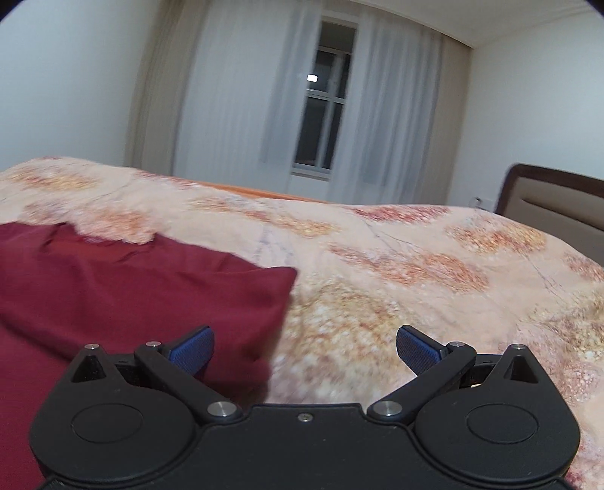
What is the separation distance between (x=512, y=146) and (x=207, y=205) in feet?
7.119

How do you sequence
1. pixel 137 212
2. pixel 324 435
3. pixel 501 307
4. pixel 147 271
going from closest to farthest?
pixel 324 435 < pixel 147 271 < pixel 501 307 < pixel 137 212

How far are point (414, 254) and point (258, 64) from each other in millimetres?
2488

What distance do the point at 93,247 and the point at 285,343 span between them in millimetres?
266

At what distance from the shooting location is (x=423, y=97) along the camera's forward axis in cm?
225.5

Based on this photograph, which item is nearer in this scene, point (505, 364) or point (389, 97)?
point (505, 364)

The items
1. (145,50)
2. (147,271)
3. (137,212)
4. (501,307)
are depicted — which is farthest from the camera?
(145,50)

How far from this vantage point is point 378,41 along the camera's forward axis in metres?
2.051

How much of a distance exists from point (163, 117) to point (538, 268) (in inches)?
111.62

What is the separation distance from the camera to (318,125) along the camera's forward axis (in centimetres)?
303.5

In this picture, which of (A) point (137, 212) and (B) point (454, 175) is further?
(B) point (454, 175)

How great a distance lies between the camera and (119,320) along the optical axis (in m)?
0.170

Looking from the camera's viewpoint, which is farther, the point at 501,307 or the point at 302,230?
the point at 302,230

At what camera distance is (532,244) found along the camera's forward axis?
0.506m

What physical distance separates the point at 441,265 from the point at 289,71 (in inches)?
96.79

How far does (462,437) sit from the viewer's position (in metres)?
0.042

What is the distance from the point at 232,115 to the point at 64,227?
7.739 feet

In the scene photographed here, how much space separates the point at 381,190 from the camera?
256.3 centimetres

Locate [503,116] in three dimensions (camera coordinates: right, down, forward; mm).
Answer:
(1593, -1154, 1649)

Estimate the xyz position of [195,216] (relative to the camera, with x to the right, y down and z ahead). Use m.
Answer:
(-0.181, -0.070, 0.434)

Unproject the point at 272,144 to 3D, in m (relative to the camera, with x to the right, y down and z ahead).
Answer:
(-0.299, -1.027, 2.375)

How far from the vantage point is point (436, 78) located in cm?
217.7

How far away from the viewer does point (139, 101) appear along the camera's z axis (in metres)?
2.063
